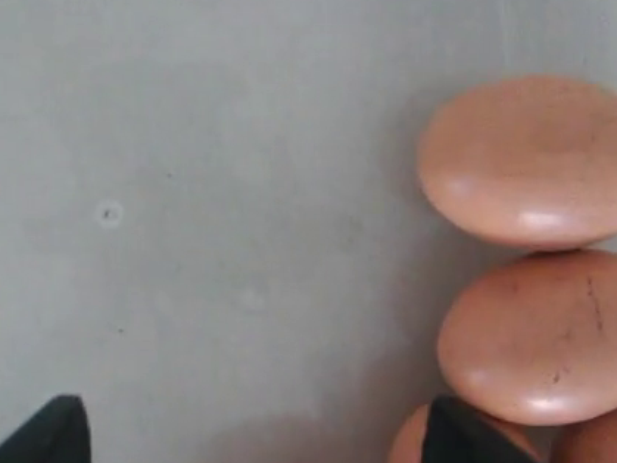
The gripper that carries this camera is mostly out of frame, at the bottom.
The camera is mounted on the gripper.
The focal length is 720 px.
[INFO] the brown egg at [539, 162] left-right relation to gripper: right
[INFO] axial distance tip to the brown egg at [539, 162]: 5.4 cm
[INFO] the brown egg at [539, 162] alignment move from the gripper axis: right: 6.1 cm; up: 3.5 cm
